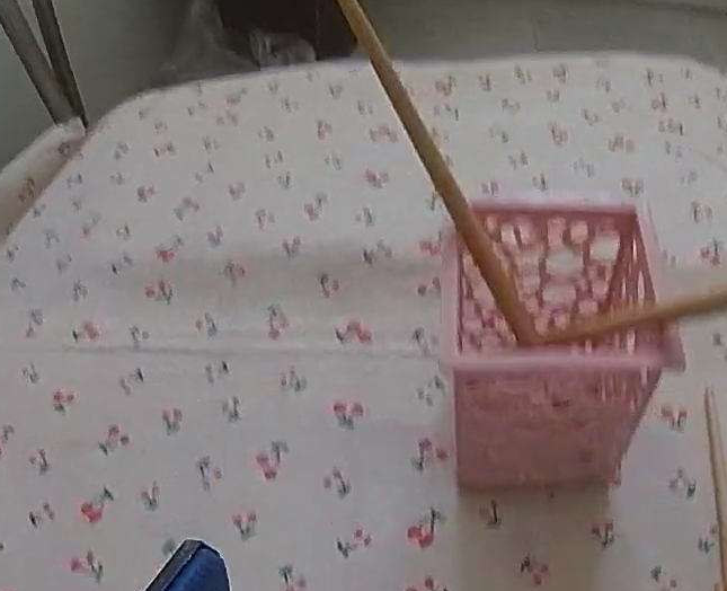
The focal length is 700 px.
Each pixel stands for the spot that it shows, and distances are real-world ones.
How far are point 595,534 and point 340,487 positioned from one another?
11.0 centimetres

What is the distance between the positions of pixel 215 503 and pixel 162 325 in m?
0.110

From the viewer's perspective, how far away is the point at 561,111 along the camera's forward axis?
0.446m

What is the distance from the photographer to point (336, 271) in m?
0.367

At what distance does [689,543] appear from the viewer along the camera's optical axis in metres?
0.255

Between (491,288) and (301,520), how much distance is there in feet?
0.420

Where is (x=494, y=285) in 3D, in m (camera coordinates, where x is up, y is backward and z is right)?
(0.004, -0.243, 0.046)

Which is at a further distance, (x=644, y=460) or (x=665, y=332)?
(x=644, y=460)

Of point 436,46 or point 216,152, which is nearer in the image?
point 216,152

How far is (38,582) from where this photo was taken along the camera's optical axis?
10.74 inches

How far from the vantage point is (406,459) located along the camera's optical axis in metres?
0.298

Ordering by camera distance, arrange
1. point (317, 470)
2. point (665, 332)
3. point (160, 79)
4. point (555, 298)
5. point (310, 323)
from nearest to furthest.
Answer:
point (665, 332) → point (555, 298) → point (317, 470) → point (310, 323) → point (160, 79)

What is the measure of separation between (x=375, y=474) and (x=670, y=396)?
0.143 meters

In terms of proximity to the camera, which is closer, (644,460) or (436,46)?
(644,460)

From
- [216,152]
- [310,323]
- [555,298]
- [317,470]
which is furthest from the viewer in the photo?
[216,152]

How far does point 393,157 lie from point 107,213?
0.187 metres

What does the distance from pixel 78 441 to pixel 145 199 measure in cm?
17.1

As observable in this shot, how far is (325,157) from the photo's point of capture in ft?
1.408

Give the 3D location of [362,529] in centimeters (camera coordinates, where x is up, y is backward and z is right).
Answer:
(-9.6, -27.9, -0.3)

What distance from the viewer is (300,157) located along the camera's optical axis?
0.433 meters

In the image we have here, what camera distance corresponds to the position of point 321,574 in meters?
0.267

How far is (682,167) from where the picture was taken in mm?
400

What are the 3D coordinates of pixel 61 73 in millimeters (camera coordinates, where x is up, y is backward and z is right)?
(223, -633, -313)
